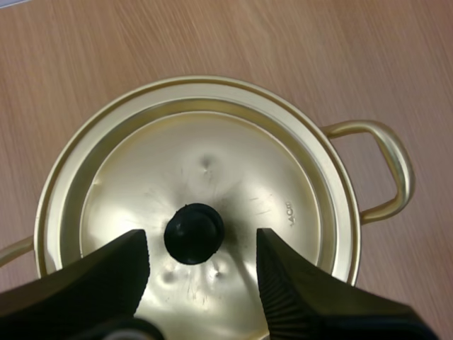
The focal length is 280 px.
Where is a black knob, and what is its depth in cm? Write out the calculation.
Location: (194, 233)
Edge pixels: (174, 214), (214, 253)
Apparent size = √((214 − 174)² + (253 − 214)²) = 56 px
Real size ≈ 2.4 cm
Distance from the camera = focal length × real size ÷ apparent size = 280 × 2.4 ÷ 56 = 12.0 cm
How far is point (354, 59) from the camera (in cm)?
22.5
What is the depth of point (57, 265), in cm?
14.4
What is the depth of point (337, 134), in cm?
14.9
